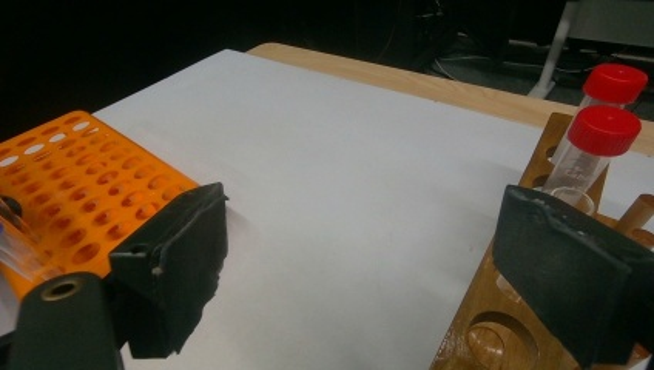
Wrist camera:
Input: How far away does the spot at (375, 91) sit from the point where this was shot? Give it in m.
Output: It's about 0.432 m away.
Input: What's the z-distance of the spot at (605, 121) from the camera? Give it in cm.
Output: It's about 12.9 cm away.
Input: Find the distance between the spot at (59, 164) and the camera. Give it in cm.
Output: I'd estimate 29.8 cm.
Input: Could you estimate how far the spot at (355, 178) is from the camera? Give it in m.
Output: Close to 0.315 m.
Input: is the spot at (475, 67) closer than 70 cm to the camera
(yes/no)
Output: No.
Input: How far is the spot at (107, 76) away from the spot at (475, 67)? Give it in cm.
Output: Roughly 167.8 cm.
